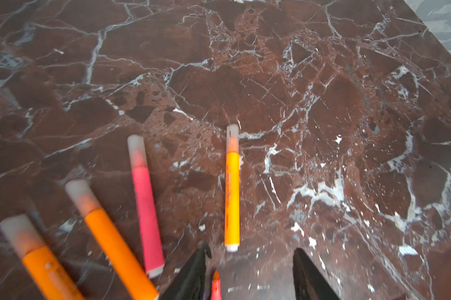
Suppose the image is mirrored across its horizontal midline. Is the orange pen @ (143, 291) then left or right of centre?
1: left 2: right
1
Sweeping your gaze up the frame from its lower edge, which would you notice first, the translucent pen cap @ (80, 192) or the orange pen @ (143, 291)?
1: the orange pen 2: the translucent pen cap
1
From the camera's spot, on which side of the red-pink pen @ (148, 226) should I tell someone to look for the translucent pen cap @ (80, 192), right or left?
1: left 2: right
1
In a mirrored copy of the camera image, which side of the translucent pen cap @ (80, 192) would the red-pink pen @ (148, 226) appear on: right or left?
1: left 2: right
1
